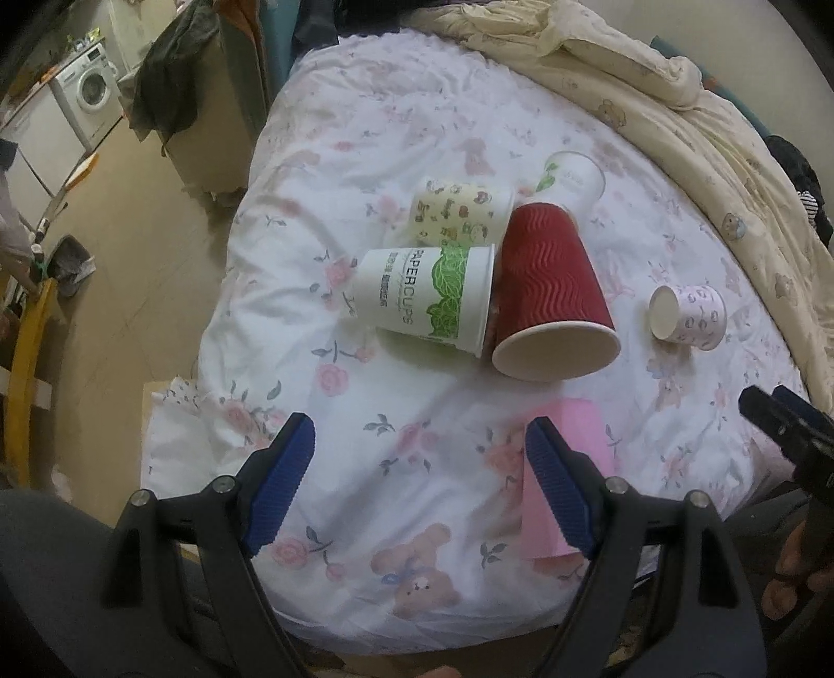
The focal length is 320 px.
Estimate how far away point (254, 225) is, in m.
0.234
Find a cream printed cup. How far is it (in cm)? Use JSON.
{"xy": [427, 292], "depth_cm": 18.0}
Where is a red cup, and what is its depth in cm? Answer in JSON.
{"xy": [554, 328], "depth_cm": 16.1}
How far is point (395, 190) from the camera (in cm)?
27.5
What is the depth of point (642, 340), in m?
0.252
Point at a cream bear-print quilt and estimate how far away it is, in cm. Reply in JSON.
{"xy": [395, 549], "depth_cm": 16.1}
